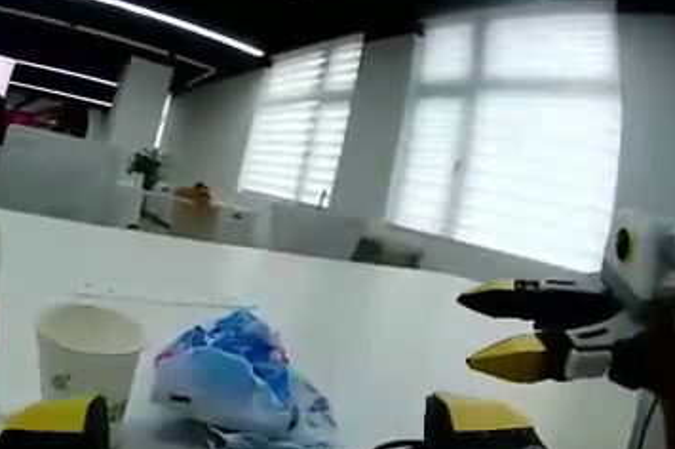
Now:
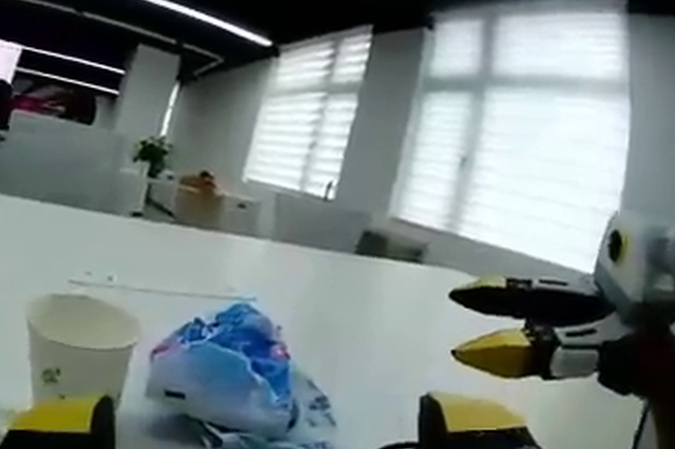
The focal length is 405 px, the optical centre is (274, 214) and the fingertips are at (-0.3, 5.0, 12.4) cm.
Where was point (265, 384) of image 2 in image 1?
[266, 387]
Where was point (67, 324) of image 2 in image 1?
[75, 332]
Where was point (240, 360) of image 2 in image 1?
[242, 364]
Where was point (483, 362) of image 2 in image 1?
[498, 369]
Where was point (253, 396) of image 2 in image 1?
[255, 399]
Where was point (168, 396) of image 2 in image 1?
[173, 401]
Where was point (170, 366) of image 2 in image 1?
[174, 371]
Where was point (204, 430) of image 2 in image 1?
[208, 432]
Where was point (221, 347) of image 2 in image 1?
[224, 351]
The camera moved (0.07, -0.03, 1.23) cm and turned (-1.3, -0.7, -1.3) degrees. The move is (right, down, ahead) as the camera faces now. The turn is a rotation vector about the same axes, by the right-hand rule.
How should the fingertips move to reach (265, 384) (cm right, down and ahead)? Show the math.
Match in image 1: (266, 387)
Lens distortion: small
Without the rotation = (266, 387) rotated by (1.3, 0.7, 1.3) degrees = (267, 376)
Parallax in y = 376 − 384 = -8 px, too small to triangulate
Depth by eye ≈ 24.9 cm
Right of the camera ≈ -0.6 cm
Down from the camera ≈ 11.1 cm
Offset = (right, down, depth) − fingertips = (-0.6, 11.1, 24.9) − (-0.3, 5.0, 12.4) = (-0.3, 6.1, 12.5) cm
If I closed now, would that point be between the fingertips? no
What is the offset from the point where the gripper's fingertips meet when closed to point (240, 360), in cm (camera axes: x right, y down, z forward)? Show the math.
Match in image 1: (242, 364)
Lens distortion: small
Without the rotation = (242, 364) rotated by (1.3, 0.7, 1.3) degrees = (244, 353)
Parallax in y = 353 − 360 = -7 px, too small to triangulate
Depth by eye ≈ 24.8 cm
Right of the camera ≈ -2.2 cm
Down from the camera ≈ 9.4 cm
Offset = (right, down, depth) − fingertips = (-2.2, 9.4, 24.8) − (-0.3, 5.0, 12.4) = (-1.9, 4.4, 12.4) cm
If I closed now, would that point be between the fingertips? no
